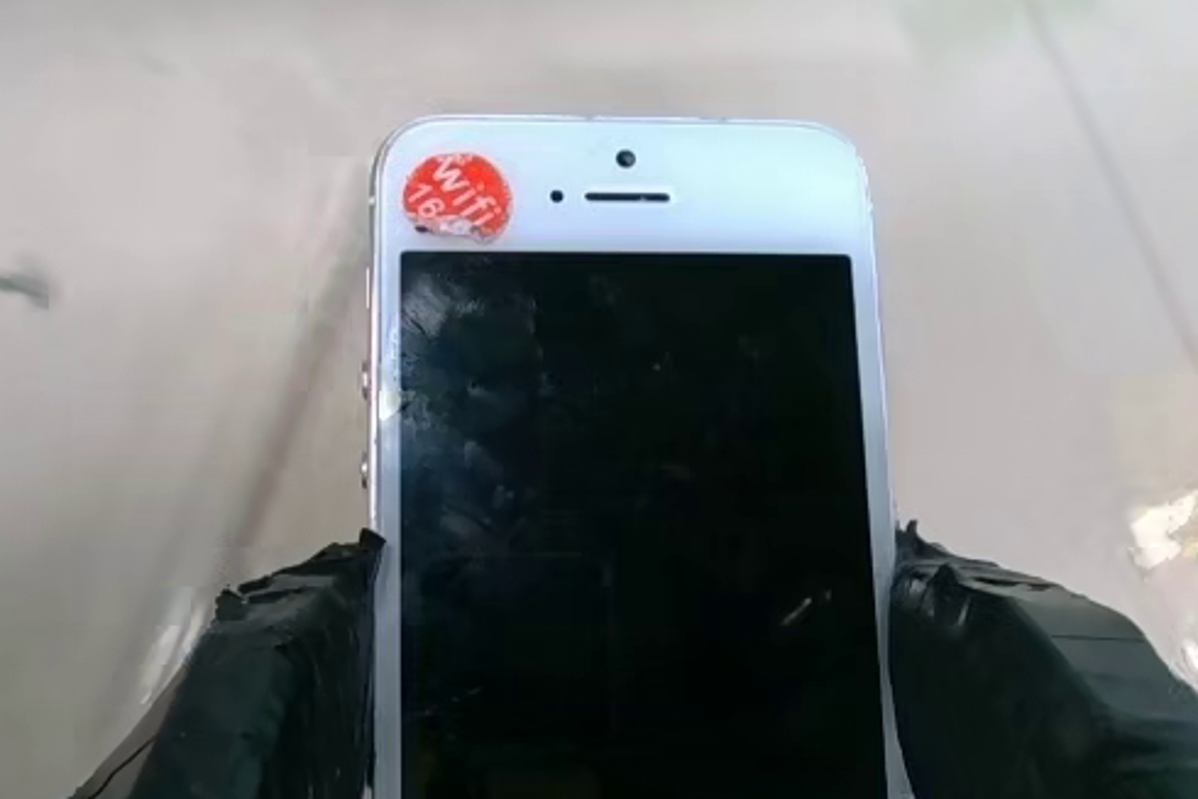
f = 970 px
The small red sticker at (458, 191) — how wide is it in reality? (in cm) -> 1.2 centimeters
